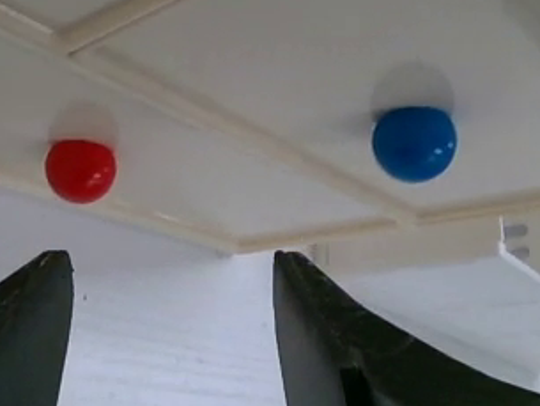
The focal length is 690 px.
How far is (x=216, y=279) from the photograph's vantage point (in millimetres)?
281

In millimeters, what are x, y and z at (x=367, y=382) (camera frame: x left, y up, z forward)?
(-10, -19, 77)

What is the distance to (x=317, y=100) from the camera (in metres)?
0.154

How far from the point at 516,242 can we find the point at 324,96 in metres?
0.251

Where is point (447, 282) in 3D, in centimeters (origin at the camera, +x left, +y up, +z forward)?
(-8.2, -3.7, 33.5)

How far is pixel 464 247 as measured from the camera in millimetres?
301

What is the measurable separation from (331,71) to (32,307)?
2.92 inches

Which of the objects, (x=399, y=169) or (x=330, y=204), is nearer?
(x=399, y=169)

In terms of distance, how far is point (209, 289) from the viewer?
0.277 meters

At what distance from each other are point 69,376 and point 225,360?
7.7 cm

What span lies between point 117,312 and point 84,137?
0.268 feet

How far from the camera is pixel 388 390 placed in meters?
0.073

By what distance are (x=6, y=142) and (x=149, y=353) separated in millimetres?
101

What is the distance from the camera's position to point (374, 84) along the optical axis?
5.82 inches

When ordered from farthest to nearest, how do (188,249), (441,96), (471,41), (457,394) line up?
(188,249), (441,96), (471,41), (457,394)

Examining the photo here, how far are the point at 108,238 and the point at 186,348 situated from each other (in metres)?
0.054

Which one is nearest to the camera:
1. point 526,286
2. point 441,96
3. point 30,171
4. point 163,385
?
point 441,96

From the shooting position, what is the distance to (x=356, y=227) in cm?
25.1

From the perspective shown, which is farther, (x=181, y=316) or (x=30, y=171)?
(x=181, y=316)

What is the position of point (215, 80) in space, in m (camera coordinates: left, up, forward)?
(0.012, 0.026, 0.144)

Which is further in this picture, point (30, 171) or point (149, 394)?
point (149, 394)

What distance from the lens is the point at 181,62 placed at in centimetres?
13.6

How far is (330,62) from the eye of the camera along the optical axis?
0.137m
